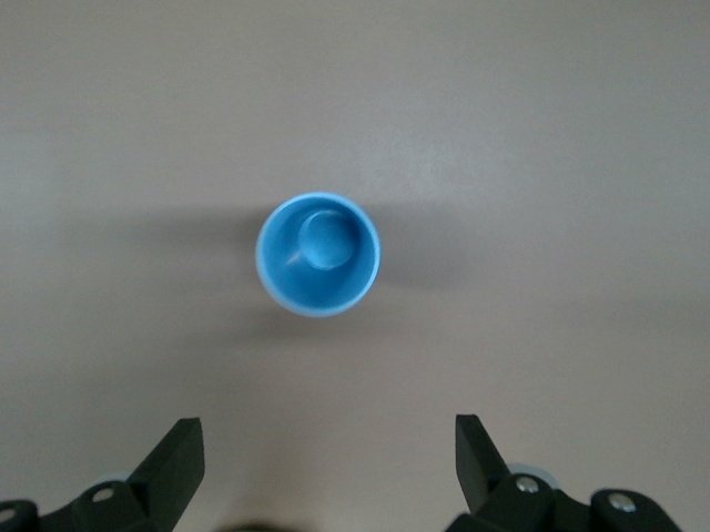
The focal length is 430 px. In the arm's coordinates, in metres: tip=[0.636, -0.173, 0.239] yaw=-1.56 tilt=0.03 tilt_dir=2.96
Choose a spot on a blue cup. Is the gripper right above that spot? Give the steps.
Blue cup: pixel (318, 243)
Where the gripper would land: (345, 292)
Error right in the image ≈ -0.023 m
Error up in the image ≈ 0.047 m
Image right, in the arm's axes = (cos(yaw), sin(yaw)) = (cos(-1.56), sin(-1.56)) = (0.011, -1.000)
Image up, in the arm's axes = (-sin(yaw), cos(yaw)) = (1.000, 0.011)
Move = error right × image right + error up × image up = -0.023 × (0.011, -1.000) + 0.047 × (1.000, 0.011) = (0.047, 0.024) m
Target = tip + move = (0.636, -0.173) + (0.047, 0.024) = (0.683, -0.149) m
Length of the move = √(0.047² + 0.024²) = 0.053 m
Lined up (within 0.02 m)? 0.053 ≥ 0.02, so no
